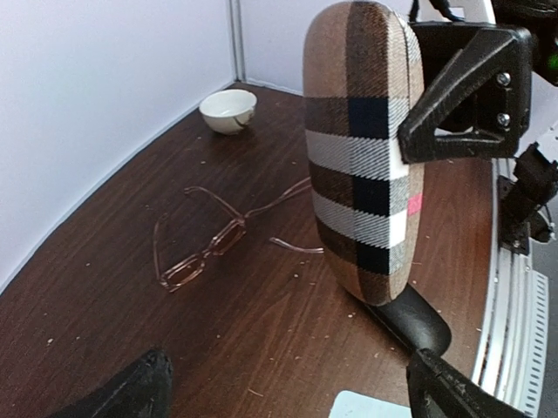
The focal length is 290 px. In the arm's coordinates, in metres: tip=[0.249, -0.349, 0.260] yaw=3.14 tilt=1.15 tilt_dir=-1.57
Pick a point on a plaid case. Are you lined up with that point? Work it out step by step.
Plaid case: at (363, 64)
Where the gripper would land, going straight down: (292, 411)
Offset right in the picture ~ 0.029 m
Offset up in the picture ~ 0.085 m
Picture right, in the arm's axes = (cos(yaw), sin(yaw)) = (cos(3.14), sin(3.14)) = (-1.000, 0.002)
Picture up, in the arm's axes = (-sin(yaw), cos(yaw)) = (-0.002, -1.000)
Move = offset right * picture right + offset up * picture up = 0.029 * (-1.000, 0.002) + 0.085 * (-0.002, -1.000) = (-0.029, -0.085) m
Target = tip + move = (0.249, -0.349) + (-0.029, -0.085) = (0.220, -0.434) m
Distance to move = sqrt((-0.029)**2 + (-0.085)**2) = 0.090 m
Lined up (within 0.02 m)? 0.090 >= 0.02, so no
